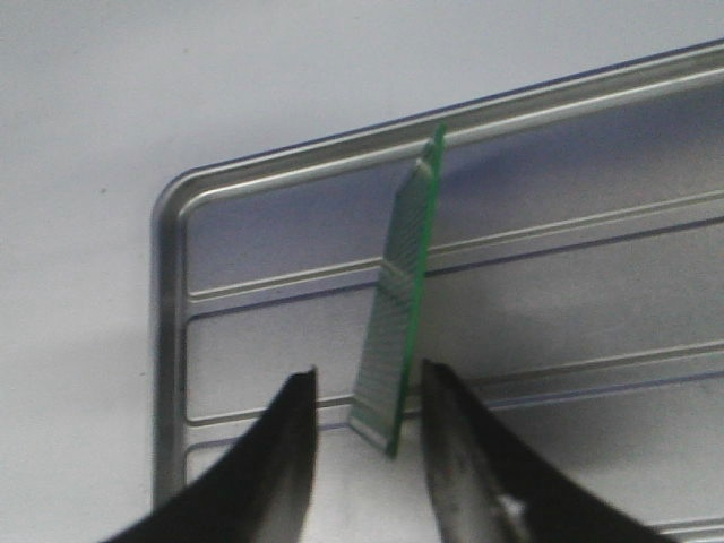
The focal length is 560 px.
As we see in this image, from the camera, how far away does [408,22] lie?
0.731ft

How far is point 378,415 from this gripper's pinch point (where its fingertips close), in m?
0.045

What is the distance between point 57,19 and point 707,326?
0.303 metres

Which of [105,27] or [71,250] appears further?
[105,27]

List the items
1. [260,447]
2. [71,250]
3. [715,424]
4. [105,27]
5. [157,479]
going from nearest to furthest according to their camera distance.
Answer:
[260,447], [715,424], [157,479], [71,250], [105,27]

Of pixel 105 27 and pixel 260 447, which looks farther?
pixel 105 27

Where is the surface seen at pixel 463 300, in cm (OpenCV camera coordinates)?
(3.4, 1.4, 18.2)

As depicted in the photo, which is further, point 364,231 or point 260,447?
point 364,231

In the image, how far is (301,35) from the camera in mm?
234

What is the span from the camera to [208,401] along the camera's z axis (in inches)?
7.65

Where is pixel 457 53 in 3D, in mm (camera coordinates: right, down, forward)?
(38, -78, 213)

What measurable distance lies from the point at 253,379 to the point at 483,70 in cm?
14.0

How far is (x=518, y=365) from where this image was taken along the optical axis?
172 mm

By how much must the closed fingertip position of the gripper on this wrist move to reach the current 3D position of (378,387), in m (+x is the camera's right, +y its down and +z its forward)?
(0.003, 0.005, 0.042)

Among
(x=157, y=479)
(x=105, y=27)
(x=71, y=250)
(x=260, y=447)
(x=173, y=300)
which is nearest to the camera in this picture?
(x=260, y=447)

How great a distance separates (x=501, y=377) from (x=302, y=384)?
0.286ft

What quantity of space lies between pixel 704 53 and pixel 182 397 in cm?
20.8

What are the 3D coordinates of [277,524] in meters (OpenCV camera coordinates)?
(-0.011, 0.036, 0.075)

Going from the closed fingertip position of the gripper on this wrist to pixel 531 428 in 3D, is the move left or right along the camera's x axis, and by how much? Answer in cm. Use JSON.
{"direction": "right", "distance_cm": 4.8}

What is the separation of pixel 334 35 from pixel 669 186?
0.454 ft

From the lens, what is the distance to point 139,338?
0.692 ft

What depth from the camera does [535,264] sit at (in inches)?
7.08

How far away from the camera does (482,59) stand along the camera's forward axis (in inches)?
8.26

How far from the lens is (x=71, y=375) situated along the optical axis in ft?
0.700

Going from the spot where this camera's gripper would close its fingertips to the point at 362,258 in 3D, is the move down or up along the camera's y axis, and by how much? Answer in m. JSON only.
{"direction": "up", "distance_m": 0.032}

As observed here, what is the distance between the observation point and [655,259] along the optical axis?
0.172m

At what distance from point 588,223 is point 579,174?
1.7cm
